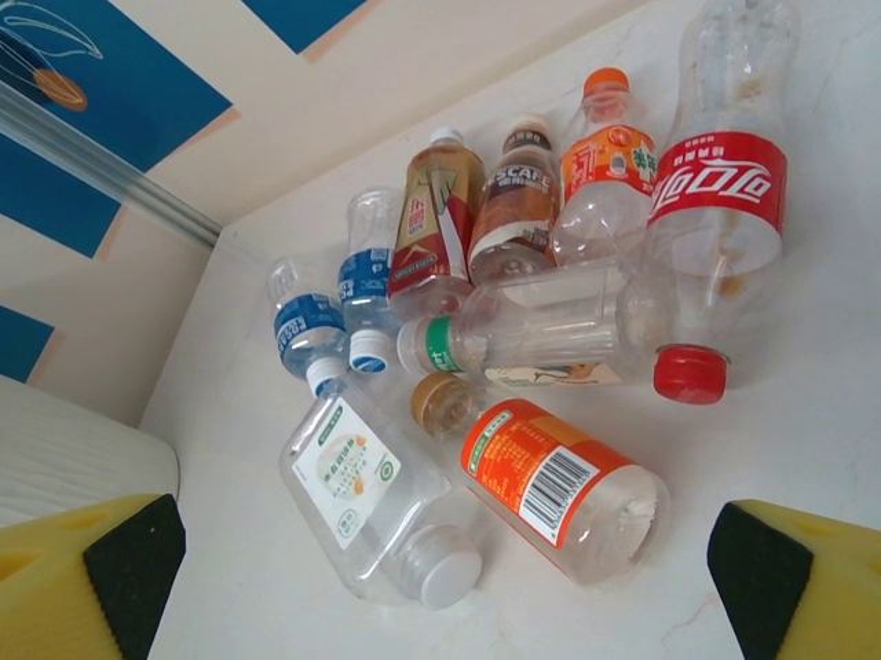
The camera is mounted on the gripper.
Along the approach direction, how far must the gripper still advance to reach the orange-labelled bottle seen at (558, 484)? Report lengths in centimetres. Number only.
10.7
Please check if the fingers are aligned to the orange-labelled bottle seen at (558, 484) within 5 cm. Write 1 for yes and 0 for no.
0
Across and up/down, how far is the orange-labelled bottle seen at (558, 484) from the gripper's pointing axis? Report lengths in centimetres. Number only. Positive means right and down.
[4.9, 9.0]
